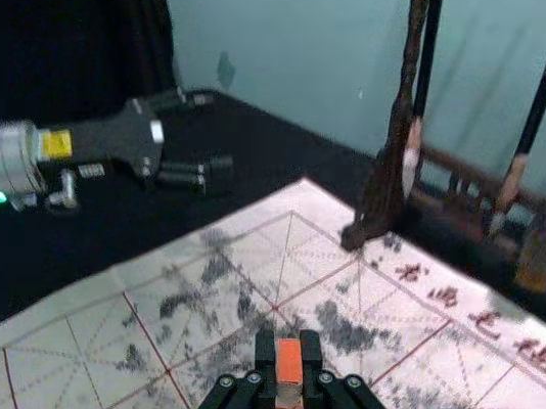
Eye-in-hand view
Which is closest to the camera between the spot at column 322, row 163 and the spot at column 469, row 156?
the spot at column 469, row 156
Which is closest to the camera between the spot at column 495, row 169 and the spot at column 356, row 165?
the spot at column 495, row 169
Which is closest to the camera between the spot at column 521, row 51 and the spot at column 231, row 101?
the spot at column 521, row 51
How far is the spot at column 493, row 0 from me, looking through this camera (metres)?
0.356 m
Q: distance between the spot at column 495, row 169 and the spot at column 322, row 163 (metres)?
0.201 m
